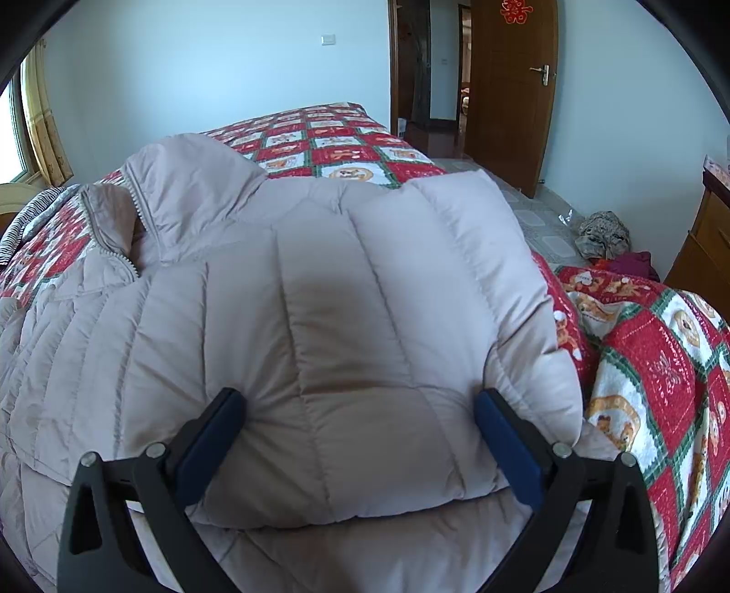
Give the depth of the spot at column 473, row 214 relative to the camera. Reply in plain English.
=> The spot at column 473, row 214 appears at a camera distance of 5.1 inches.
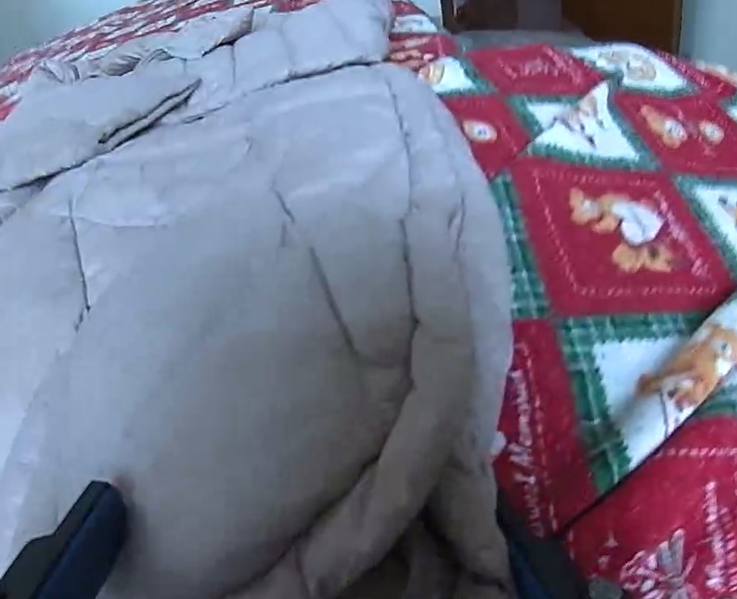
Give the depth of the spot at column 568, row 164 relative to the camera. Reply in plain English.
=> The spot at column 568, row 164 appears at a camera distance of 8.9 inches.
